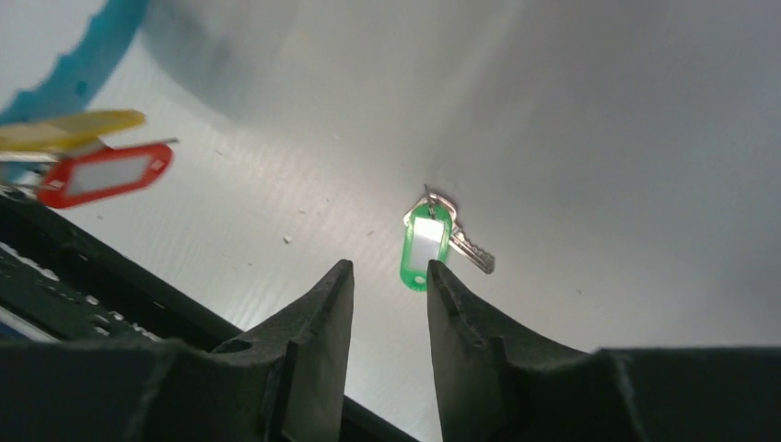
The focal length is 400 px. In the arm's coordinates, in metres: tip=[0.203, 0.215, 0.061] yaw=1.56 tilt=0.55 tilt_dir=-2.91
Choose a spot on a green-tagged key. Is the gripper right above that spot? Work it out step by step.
Green-tagged key: pixel (426, 238)
Going straight down, the gripper lands at: (405, 218)
Gap right in the image ≈ 0.011 m
Gap up in the image ≈ -0.011 m
Image right, in the arm's axes = (cos(yaw), sin(yaw)) = (cos(1.56), sin(1.56)) = (0.011, 1.000)
Image up, in the arm's axes = (-sin(yaw), cos(yaw)) = (-1.000, 0.011)
Move = gap right × image right + gap up × image up = 0.011 × (0.011, 1.000) + (-0.011) × (-1.000, 0.011) = (0.011, 0.011) m
Goal = tip + move = (0.203, 0.215) + (0.011, 0.011) = (0.214, 0.226) m
Length of the move = √(0.011² + 0.011²) = 0.016 m
Lined up (within 0.02 m)? 0.016 < 0.02, so yes
